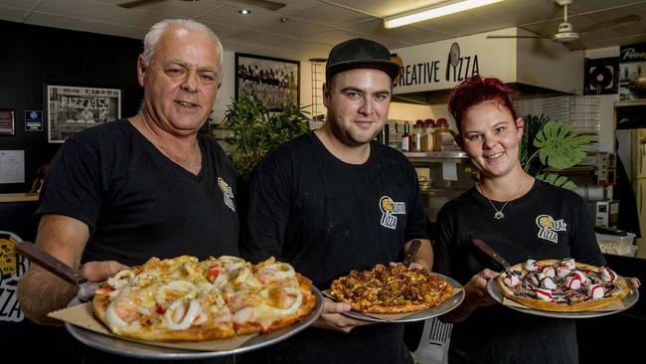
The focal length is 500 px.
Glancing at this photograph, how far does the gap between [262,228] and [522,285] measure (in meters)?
0.83

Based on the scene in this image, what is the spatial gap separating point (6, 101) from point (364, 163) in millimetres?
5445

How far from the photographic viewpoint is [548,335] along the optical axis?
1630mm

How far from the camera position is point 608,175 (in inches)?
222

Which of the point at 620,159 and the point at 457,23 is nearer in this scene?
the point at 457,23

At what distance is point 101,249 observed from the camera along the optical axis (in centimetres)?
140

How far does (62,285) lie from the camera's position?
1188 mm

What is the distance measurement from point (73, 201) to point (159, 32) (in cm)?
58

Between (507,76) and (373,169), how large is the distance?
14.1 feet

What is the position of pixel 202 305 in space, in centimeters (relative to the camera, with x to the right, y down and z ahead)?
(-26, 27, 108)

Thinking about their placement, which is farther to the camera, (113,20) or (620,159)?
(620,159)

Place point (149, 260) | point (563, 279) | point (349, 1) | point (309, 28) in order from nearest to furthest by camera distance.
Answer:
1. point (149, 260)
2. point (563, 279)
3. point (349, 1)
4. point (309, 28)

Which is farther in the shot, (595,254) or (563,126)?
(563,126)

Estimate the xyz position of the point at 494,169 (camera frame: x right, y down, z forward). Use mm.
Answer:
(607, -44, 1754)

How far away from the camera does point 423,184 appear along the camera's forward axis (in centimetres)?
477

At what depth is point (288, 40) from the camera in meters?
6.46

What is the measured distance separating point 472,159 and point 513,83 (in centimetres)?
419

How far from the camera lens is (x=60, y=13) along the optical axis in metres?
5.16

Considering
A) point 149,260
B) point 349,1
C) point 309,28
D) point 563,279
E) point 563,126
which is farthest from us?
point 309,28

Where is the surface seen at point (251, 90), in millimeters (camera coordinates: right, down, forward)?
(-1051, -1360, 7332)

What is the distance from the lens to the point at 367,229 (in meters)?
1.70

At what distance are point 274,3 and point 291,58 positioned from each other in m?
3.23

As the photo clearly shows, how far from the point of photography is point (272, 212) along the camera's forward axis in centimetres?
163
